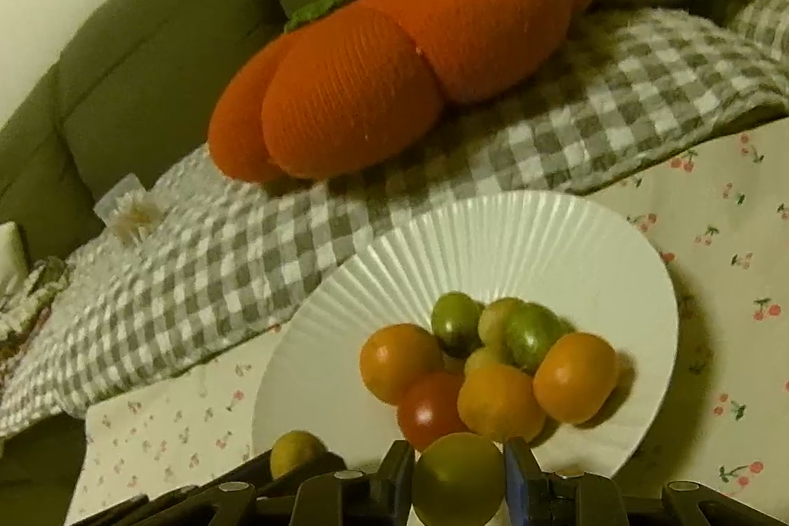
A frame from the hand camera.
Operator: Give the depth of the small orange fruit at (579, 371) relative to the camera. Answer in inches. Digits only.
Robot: 7.0
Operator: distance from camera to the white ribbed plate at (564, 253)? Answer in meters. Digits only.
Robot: 0.253
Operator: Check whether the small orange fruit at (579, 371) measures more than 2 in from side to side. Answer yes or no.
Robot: No
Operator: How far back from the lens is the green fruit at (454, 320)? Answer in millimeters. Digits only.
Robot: 257
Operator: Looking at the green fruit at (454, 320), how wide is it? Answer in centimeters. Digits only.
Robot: 2.3
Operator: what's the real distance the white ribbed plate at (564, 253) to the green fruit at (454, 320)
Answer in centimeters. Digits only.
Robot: 6.3
